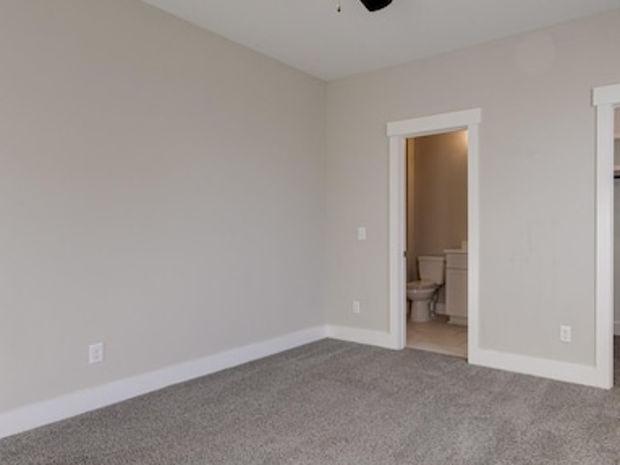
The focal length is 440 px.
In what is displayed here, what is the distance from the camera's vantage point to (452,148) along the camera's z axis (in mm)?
5457

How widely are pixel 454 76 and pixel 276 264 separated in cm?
223

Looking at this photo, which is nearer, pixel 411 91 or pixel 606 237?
pixel 606 237

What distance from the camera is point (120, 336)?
3151mm

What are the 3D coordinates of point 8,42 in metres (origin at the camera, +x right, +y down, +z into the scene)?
(-1.55, -1.01, 2.73)

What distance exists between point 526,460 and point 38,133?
10.2 feet

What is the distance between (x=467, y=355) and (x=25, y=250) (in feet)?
10.3

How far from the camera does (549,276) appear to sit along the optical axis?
2.98 m

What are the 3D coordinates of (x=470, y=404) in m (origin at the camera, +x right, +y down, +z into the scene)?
(1.02, 1.08, 2.64)

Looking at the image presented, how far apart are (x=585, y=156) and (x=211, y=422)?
9.66 feet

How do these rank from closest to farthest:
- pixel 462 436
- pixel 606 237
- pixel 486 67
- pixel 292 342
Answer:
pixel 462 436 → pixel 606 237 → pixel 486 67 → pixel 292 342

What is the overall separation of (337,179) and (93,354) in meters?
2.48

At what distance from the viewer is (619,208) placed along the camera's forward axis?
3965 mm

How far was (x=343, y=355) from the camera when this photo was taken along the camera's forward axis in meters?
3.83

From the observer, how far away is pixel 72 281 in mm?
2947

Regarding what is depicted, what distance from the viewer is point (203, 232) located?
357 cm

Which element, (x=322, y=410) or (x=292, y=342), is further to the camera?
(x=292, y=342)

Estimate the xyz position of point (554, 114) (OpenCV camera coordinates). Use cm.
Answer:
(178, -86, 295)

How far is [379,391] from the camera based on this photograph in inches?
117

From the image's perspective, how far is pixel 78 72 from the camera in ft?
9.73

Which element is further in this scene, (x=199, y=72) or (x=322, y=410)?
(x=199, y=72)

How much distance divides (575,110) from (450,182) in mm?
2604

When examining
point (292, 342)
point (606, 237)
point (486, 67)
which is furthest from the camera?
point (292, 342)
